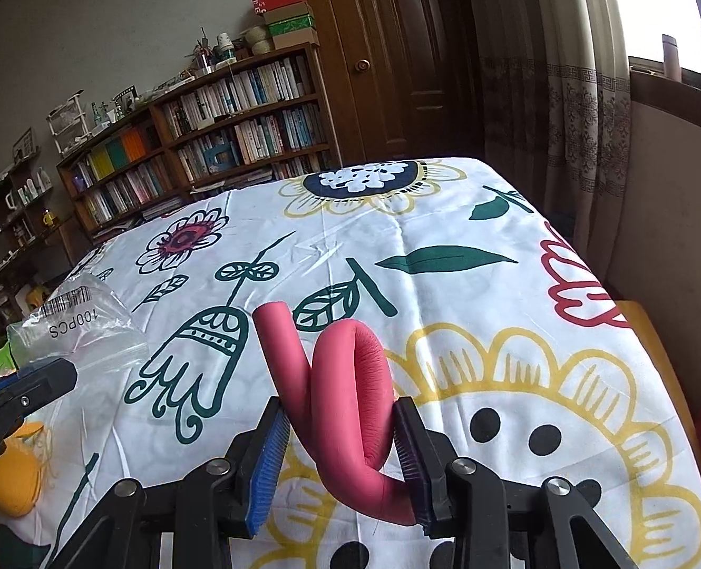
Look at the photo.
**Question:** Tell me the distance from the viewpoint to the spot at pixel column 343, row 325. Roughly is fine. Tell me briefly.
**Answer:** 12 centimeters from the camera.

**Question:** how far away is the spot at pixel column 578, row 310 from the camera in this shot
Roughly is fine. Tell me briefly.
**Answer:** 19 centimeters.

**Question:** At what distance from the camera does the spot at pixel column 330, row 133 appear? Roughly is fine. Tell me briefly.
**Answer:** Maybe 140 centimeters.

**Question:** From the camera, how far is the spot at pixel column 406, row 176? Roughly is fine. Answer in a sentence.
**Answer:** The camera is 41 centimeters from the spot at pixel column 406, row 176.

**Question:** The spot at pixel column 124, row 372 is how far from the camera? Roughly is fine. Tell me briefly.
**Answer:** Roughly 22 centimeters from the viewpoint.

**Question:** How far apart, point to point, are the spot at pixel column 330, row 133 and the spot at pixel column 409, row 402? Roughly is fine. Answer in a sentence.
**Answer:** I get 150 centimeters.

